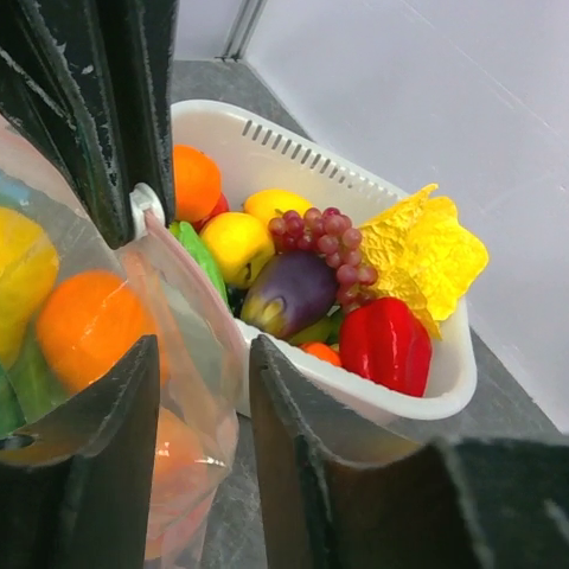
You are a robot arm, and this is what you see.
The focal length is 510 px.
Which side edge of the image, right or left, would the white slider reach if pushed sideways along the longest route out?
right
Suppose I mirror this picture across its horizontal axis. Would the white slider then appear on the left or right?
left
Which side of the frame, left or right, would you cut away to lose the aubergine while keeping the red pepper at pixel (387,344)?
left
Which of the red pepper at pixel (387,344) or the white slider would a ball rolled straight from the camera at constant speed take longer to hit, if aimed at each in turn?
the red pepper
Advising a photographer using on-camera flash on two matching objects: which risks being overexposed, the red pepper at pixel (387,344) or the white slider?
the white slider
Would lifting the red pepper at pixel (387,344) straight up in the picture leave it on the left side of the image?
no
